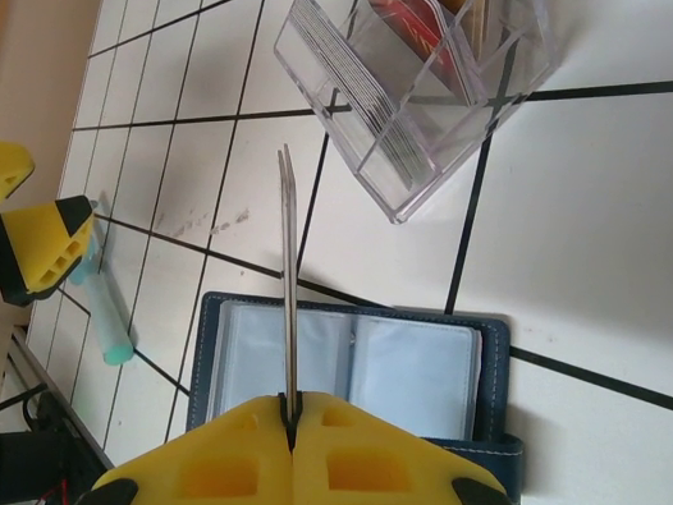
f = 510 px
The open card holder near 410,375 is the target; the vertical direction the credit card near 420,14 needs to travel in the image is down.
To come in line with the gripper, the credit card near 420,14 has to travel across the image to the left.
In the image, the sideways direction toward the open card holder near 410,375 for the gripper is right.
